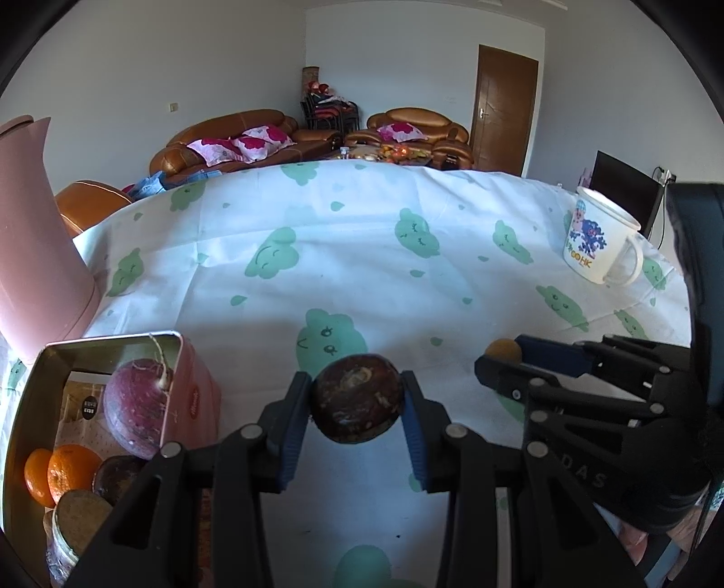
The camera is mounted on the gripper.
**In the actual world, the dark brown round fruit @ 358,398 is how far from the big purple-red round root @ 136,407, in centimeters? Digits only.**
9.5

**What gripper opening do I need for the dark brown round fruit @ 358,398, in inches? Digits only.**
1.5

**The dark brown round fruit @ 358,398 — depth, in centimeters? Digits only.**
9.7

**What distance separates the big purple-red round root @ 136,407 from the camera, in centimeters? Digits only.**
8.4

